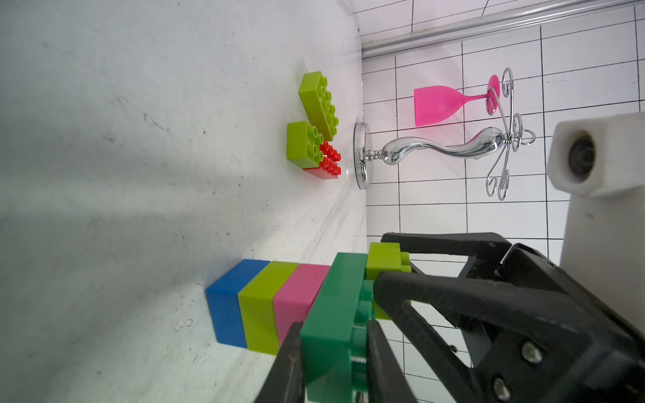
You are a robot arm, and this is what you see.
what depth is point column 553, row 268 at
Looks like 12.7 centimeters.

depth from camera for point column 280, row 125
19.1 centimeters from the camera.

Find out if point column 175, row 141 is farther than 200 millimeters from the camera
no

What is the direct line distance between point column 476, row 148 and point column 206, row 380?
Straight line: 53.8 centimeters.

